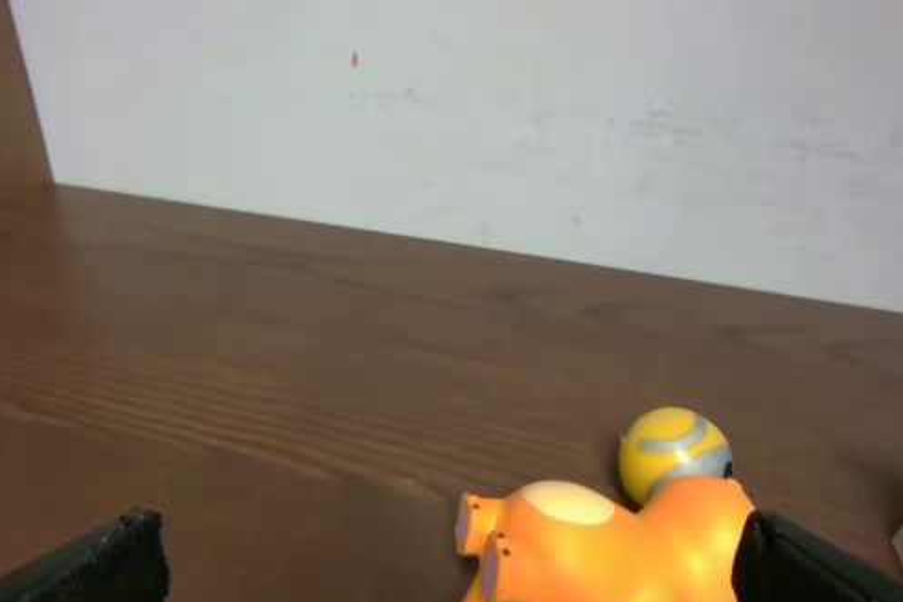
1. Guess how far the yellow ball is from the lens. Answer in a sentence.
The yellow ball appears at a camera distance of 29.9 centimetres.
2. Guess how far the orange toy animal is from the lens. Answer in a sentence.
The orange toy animal appears at a camera distance of 22.0 centimetres.
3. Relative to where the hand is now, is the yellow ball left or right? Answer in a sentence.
To reach the yellow ball, the hand has to go right.
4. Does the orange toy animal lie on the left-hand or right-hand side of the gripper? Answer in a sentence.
Horizontally, the orange toy animal is offset from the gripper to the right.
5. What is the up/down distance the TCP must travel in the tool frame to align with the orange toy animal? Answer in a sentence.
For the arm to point straight at the orange toy animal, its up/down shift in the gripper's own frame is 10.4 centimetres down.
